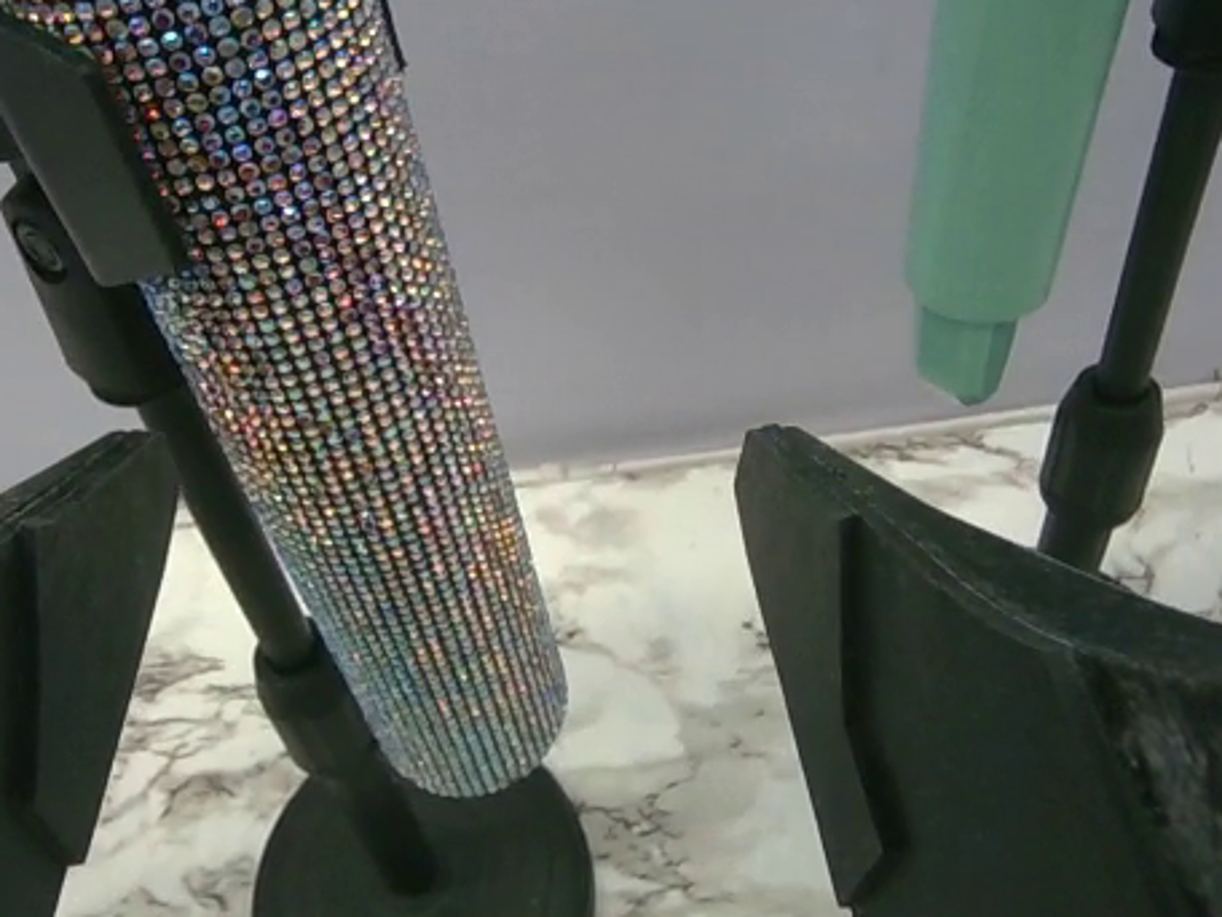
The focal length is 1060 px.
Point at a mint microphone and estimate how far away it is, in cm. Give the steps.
Position in the image: (1025, 73)
Opposite edges: (924, 89), (1091, 131)
Apparent size = sqrt((1091 - 924)^2 + (131 - 89)^2) = 172 px
Real size: about 3.1 cm
Depth = focal length * real size / apparent size = 1060 * 3.1 / 172 = 19.1 cm
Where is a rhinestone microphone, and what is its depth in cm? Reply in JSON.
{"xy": [298, 205], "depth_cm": 11.5}
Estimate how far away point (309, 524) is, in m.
0.15
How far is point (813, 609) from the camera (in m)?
0.12
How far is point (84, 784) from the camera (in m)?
0.12
